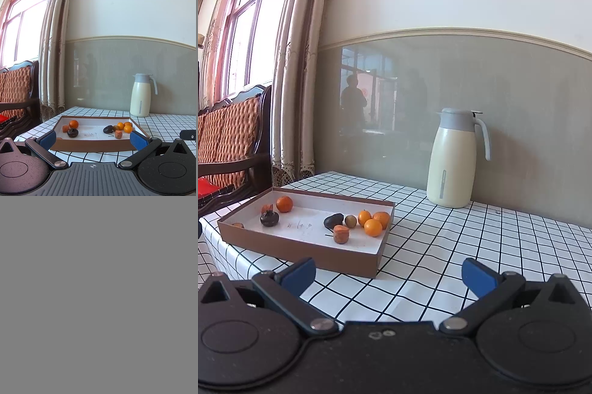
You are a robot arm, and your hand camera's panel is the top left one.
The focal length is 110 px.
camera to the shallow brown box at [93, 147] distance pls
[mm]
The depth is 323 millimetres.

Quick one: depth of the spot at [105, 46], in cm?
Roughly 81.4 centimetres from the viewpoint.

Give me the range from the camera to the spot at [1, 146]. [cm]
About 6.1 centimetres.

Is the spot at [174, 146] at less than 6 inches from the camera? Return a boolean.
true

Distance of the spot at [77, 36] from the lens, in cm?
I'd estimate 86.4 centimetres.

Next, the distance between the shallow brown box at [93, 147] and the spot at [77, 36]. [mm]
Around 891 millimetres, point to point.

